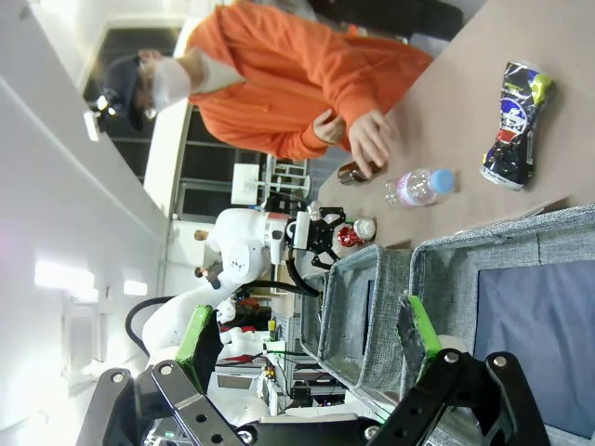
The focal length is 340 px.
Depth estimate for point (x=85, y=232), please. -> Depth: 2.65 metres.
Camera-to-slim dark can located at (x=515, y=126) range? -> 0.28 metres.
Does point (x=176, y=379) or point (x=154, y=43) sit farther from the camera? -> Point (x=154, y=43).
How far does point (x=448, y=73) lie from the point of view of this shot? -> It's about 0.46 metres away.
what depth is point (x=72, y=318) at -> 2.37 metres, roughly.
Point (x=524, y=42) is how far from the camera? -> Its depth is about 0.29 metres.
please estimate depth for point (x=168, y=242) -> Approximately 5.27 metres.
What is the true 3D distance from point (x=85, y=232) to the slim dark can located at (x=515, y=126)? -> I'd say 3.18 metres.
